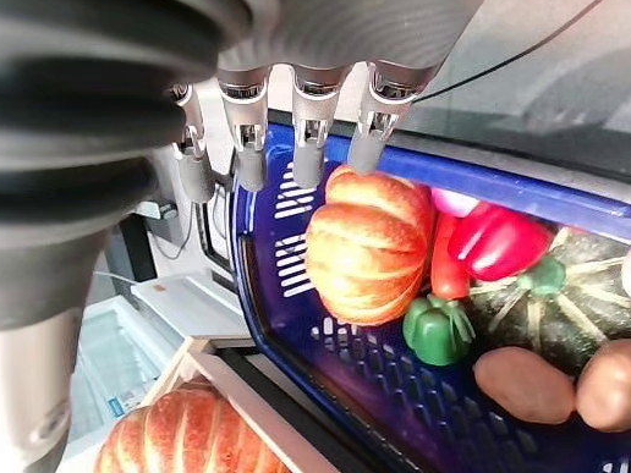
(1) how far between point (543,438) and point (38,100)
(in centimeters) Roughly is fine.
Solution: 49 centimeters.
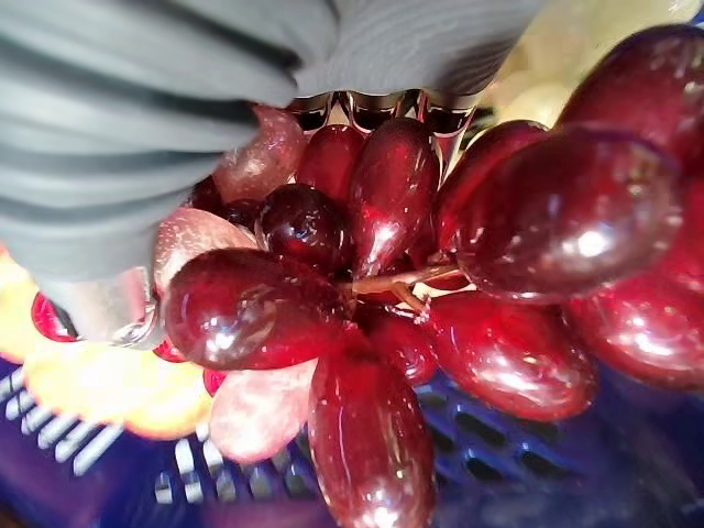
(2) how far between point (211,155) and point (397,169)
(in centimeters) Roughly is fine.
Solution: 4 centimeters.
